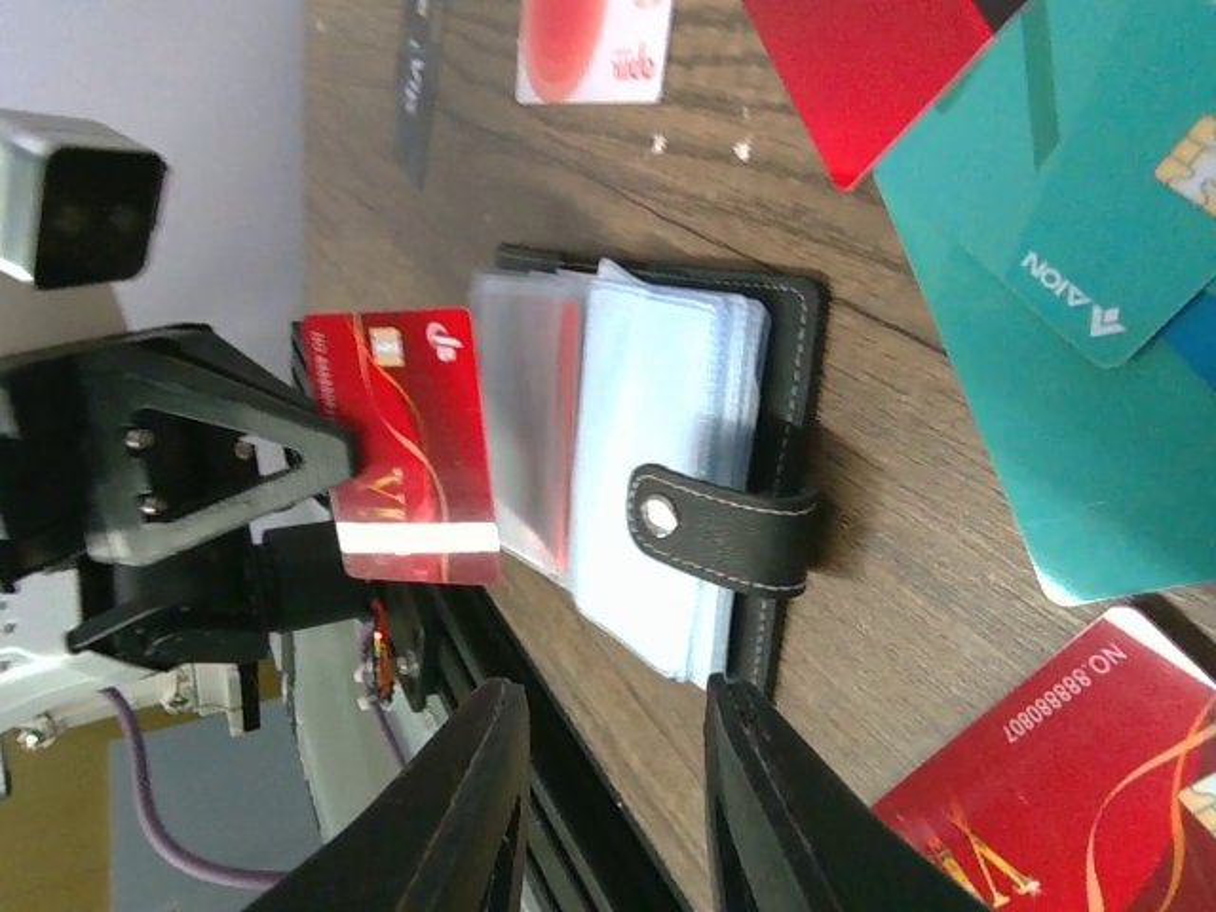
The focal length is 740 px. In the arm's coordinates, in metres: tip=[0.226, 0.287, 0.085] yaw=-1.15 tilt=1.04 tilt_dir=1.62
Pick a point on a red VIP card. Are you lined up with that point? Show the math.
Red VIP card: pixel (394, 375)
Spot straight below the gripper: (959, 620)
Offset right in the picture ≈ -0.141 m
Offset up in the picture ≈ 0.043 m
Picture right, in the arm's axes = (cos(yaw), sin(yaw)) = (cos(-1.15), sin(-1.15)) = (0.408, -0.913)
Picture up, in the arm's axes = (-sin(yaw), cos(yaw)) = (0.913, 0.408)
Move = offset right × picture right + offset up × picture up = -0.141 × (0.408, -0.913) + 0.043 × (0.913, 0.408) = (-0.018, 0.146) m
New position = tip + move = (0.226, 0.287) + (-0.018, 0.146) = (0.208, 0.433) m
Length of the move = √((-0.018)² + 0.146²) = 0.147 m
Lined up (within 0.02 m)? 0.147 ≥ 0.02, so no
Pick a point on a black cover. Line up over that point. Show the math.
Black cover: pixel (795, 299)
Spot straight below the gripper: (959, 620)
Offset right in the picture ≈ -0.037 m
Offset up in the picture ≈ 0.059 m
Picture right, in the arm's axes = (cos(yaw), sin(yaw)) = (cos(-1.15), sin(-1.15)) = (0.408, -0.913)
Picture up, in the arm's axes = (-sin(yaw), cos(yaw)) = (0.913, 0.408)
Move = offset right × picture right + offset up × picture up = -0.037 × (0.408, -0.913) + 0.059 × (0.913, 0.408) = (0.039, 0.058) m
New position = tip + move = (0.226, 0.287) + (0.039, 0.058) = (0.265, 0.345) m
Length of the move = √(0.039² + 0.058²) = 0.070 m
Lined up already (within 0.02 m)? 0.070 ≥ 0.02, so no
